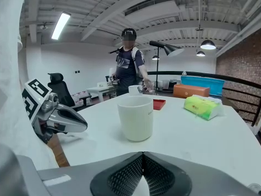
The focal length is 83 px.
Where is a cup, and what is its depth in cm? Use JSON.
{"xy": [135, 117], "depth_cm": 17.4}
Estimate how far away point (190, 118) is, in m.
0.294
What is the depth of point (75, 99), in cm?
271.3
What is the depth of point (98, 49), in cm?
316.1
